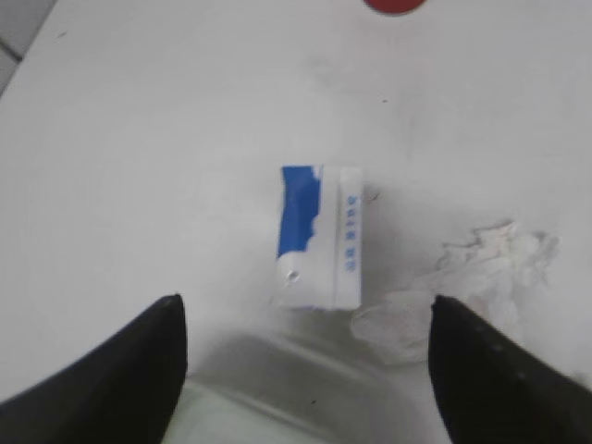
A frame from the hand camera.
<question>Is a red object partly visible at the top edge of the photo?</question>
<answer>Yes, it is.</answer>
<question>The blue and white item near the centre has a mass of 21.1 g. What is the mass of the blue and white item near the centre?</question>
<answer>The mass of the blue and white item is 21.1 g.</answer>
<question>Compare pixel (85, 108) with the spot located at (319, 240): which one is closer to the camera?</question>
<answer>the spot located at (319, 240)</answer>
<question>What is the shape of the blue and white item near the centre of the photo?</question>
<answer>Rectangular</answer>
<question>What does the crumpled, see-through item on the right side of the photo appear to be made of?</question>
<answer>It appears to be made of thin, clear plastic.</answer>
